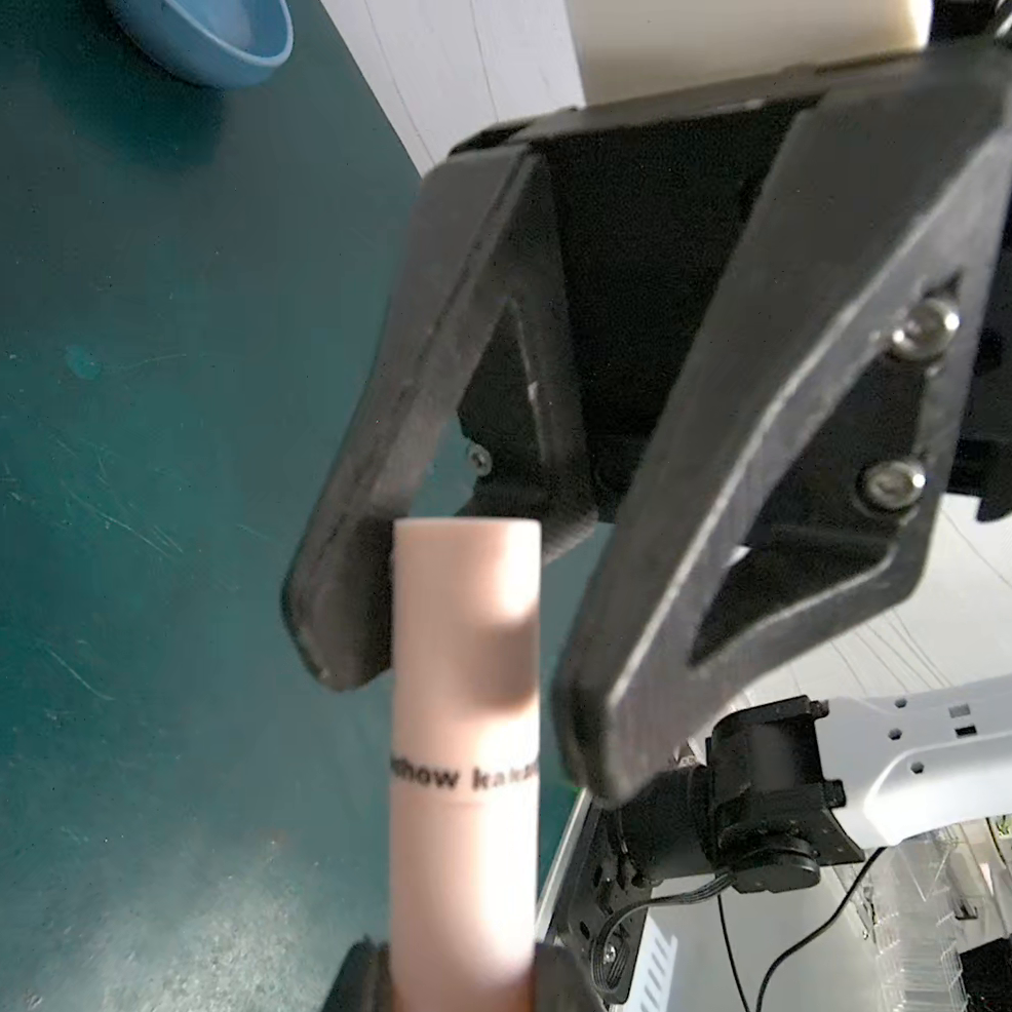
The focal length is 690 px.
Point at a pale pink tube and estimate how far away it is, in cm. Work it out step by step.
Location: (465, 566)
Edges: (391, 873), (535, 875)
Apparent size = √((535 − 391)² + (875 − 873)²) = 144 px
Physical size ≈ 1.8 cm
Distance from the camera = focal length × physical size ÷ apparent size = 690 × 1.8 ÷ 144 = 8.6 cm
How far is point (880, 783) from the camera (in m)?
0.362
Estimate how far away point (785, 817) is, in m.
0.387
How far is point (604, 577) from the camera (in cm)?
7.5
